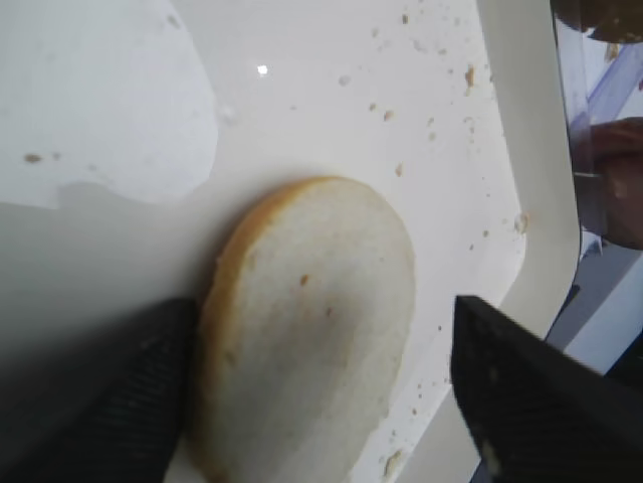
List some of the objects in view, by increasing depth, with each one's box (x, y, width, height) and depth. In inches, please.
white plastic tray: [0, 0, 579, 483], 4.2 in
brown round pastry: [590, 118, 53, 132], 9.0 in
clear plastic container: [552, 0, 91, 250], 11.2 in

